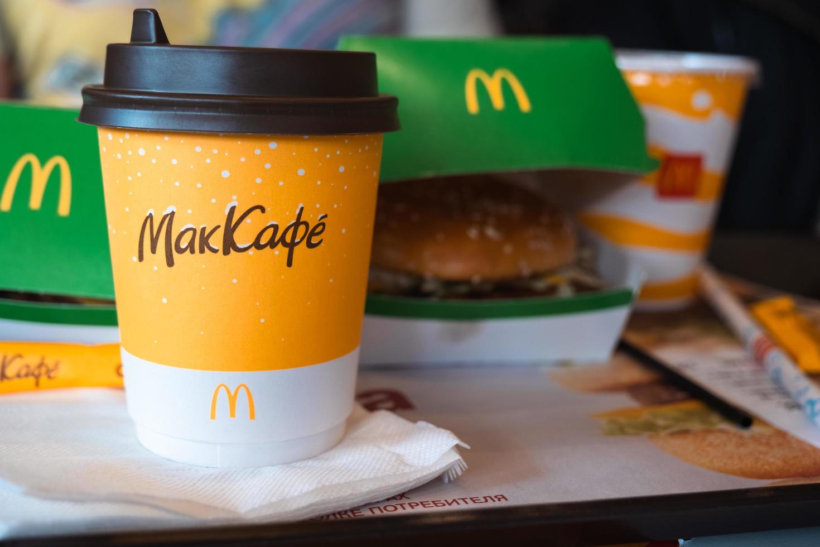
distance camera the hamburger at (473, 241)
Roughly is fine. roughly 434 millimeters
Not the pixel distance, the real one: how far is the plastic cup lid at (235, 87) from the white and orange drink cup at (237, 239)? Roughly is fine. roughly 41 millimeters
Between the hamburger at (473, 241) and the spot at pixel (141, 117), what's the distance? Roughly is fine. roughly 170 millimeters
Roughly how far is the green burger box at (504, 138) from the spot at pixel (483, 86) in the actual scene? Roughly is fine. roughly 21 millimeters
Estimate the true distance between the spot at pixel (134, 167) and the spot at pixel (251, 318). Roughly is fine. roughly 53 millimeters
